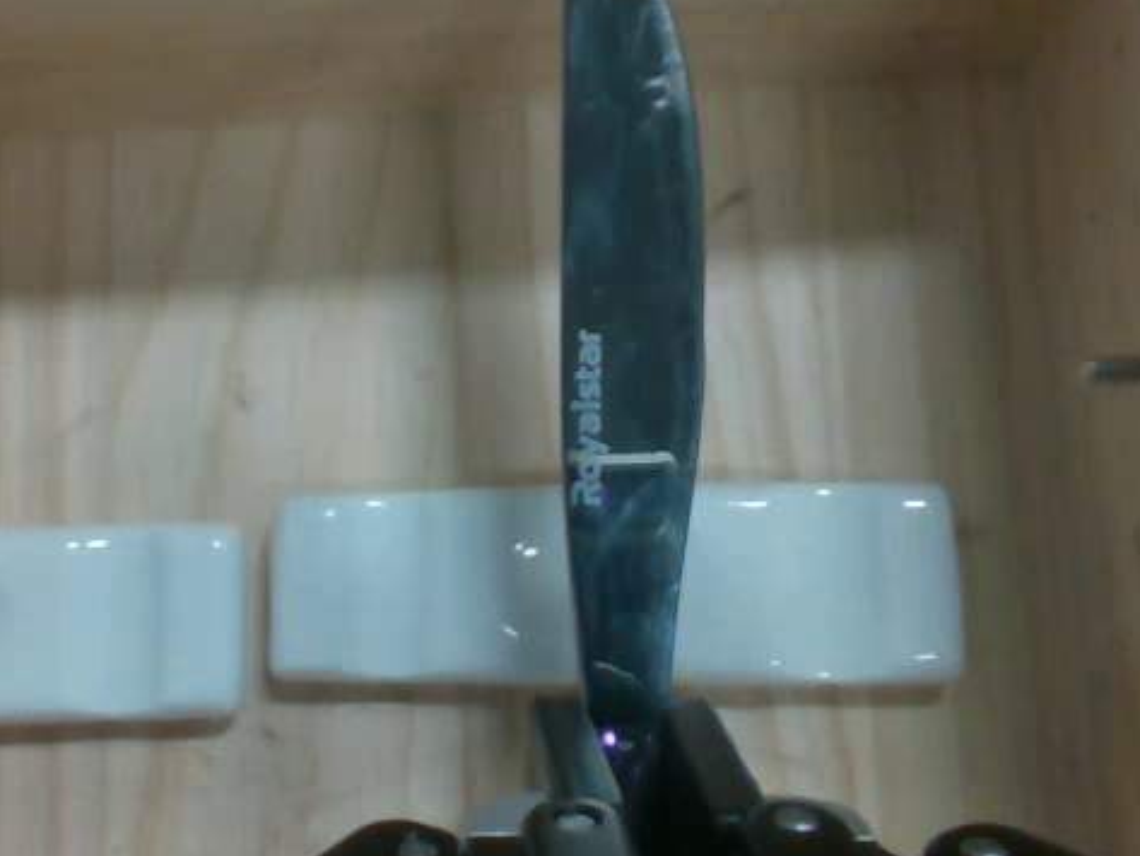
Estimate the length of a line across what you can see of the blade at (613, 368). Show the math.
Actual size ≈ 1.7 cm
Opposite edges: (562, 368), (702, 368)
Size in the image = 702 − 562 = 140 px
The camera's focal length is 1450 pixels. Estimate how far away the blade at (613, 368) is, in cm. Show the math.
Depth = focal length × actual size / size in the image = 1450 × 1.7 / 140 = 17.6 cm
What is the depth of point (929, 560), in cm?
24.1
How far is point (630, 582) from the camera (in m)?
0.180
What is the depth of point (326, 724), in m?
0.254
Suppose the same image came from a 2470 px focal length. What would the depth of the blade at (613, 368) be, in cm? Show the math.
Depth = focal length × actual size / size in the image = 2470 × 1.7 / 140 = 30.0 cm
